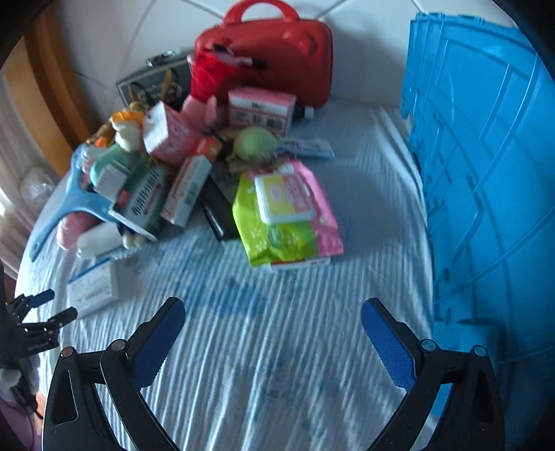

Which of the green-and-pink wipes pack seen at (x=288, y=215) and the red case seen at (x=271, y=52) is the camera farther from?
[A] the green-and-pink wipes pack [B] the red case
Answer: [B] the red case
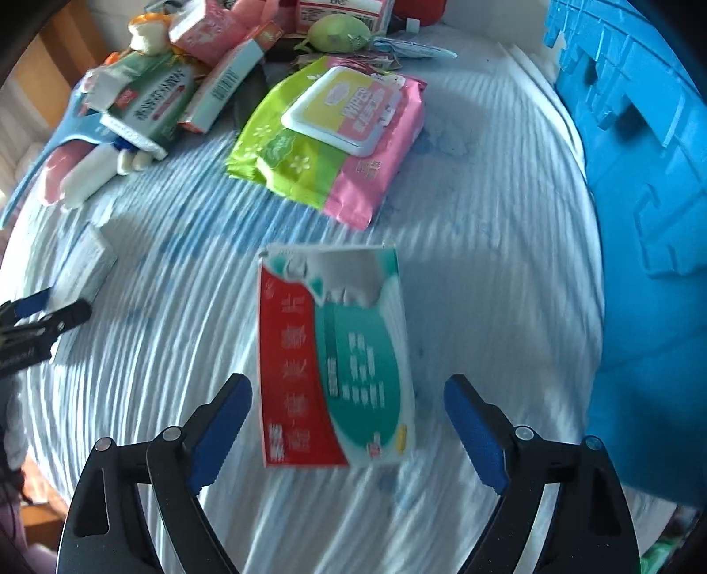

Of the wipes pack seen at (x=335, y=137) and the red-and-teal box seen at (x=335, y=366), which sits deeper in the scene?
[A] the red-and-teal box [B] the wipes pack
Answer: [B] the wipes pack
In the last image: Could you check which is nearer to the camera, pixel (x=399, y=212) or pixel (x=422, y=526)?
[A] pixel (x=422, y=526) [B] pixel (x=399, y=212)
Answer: [A] pixel (x=422, y=526)
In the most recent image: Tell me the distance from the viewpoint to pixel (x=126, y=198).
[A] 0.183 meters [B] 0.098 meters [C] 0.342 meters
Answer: [A] 0.183 meters
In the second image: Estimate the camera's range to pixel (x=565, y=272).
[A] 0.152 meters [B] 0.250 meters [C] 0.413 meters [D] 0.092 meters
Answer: [A] 0.152 meters
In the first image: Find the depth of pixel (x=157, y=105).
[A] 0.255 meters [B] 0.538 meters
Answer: [A] 0.255 meters
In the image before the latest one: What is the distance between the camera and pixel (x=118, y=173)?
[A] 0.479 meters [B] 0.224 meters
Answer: [B] 0.224 meters
